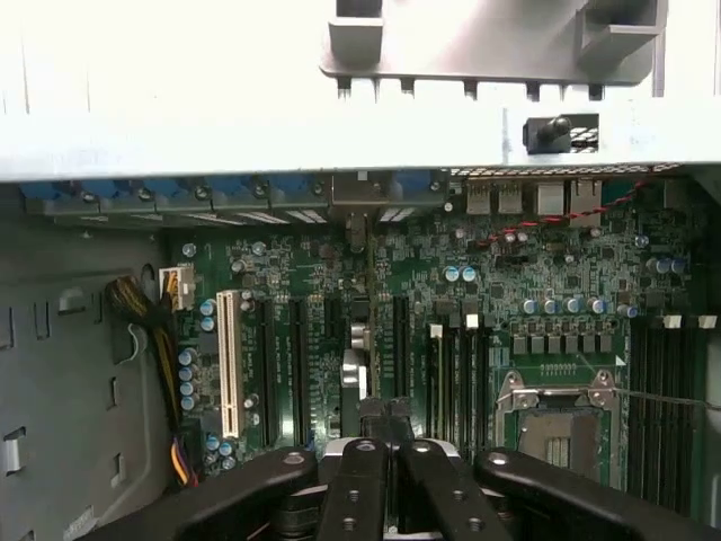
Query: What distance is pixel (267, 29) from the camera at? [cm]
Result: Estimated at 27.3 cm.
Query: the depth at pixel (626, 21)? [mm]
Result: Looks like 250 mm.
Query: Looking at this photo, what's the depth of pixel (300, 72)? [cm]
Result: Around 27.6 cm.
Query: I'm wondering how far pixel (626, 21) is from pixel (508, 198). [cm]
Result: Estimated: 12.3 cm.
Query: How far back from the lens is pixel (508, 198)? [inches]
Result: 9.7 in.
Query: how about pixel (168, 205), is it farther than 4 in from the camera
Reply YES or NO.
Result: YES.
